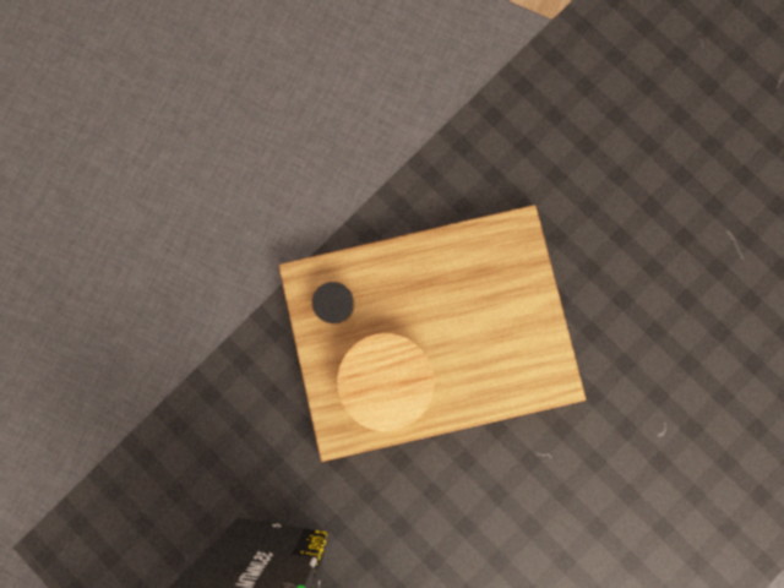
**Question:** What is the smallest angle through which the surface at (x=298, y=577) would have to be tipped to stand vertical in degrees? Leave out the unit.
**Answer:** 0

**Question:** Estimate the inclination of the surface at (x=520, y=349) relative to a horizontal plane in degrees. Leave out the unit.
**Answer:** 0

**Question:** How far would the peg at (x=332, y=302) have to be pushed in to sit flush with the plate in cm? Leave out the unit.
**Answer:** 0.8

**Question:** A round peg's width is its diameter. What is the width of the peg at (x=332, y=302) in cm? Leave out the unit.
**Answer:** 2.0

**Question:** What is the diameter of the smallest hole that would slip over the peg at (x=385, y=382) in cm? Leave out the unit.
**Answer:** 4.4

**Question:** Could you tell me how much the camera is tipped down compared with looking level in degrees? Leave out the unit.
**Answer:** 85

